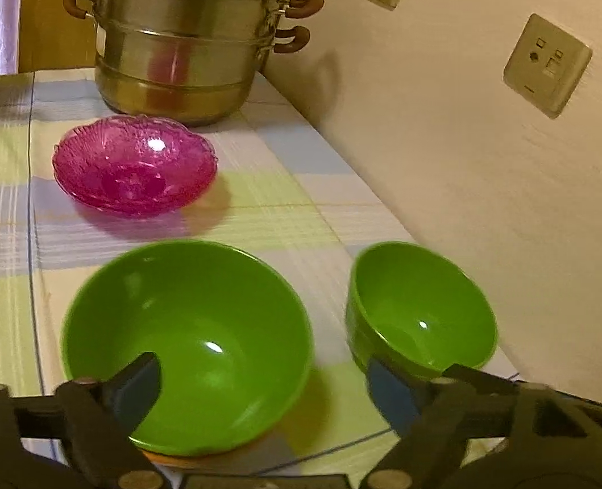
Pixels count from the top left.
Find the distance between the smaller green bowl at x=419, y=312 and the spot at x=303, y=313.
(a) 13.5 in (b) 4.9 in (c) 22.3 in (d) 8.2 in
d
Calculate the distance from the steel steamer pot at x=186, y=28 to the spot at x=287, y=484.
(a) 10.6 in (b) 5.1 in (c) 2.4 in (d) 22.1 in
d
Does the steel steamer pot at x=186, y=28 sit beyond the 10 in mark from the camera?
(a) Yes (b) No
a
